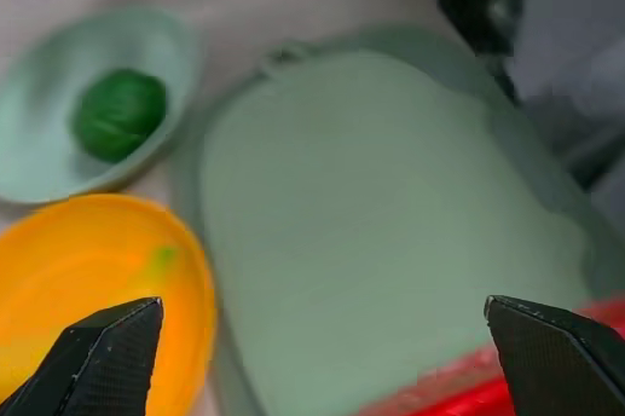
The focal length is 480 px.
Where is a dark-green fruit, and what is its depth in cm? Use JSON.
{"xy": [121, 107], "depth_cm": 30.9}
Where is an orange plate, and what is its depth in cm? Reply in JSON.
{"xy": [59, 266], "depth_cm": 30.7}
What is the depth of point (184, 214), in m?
0.295
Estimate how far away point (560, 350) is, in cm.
7.5
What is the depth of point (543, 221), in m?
0.232
